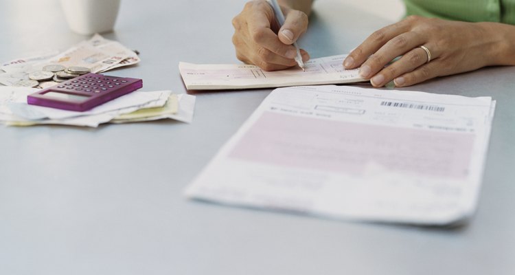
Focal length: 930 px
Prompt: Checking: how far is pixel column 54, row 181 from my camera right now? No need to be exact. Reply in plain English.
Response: Roughly 717 mm from the viewpoint.

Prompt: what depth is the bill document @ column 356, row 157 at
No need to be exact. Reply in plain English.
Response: The depth is 714 mm.

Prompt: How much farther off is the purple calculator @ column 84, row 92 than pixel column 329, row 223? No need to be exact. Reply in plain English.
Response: About 167 mm further away.

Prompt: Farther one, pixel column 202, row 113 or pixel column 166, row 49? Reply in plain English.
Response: Pixel column 166, row 49 is the more distant one.

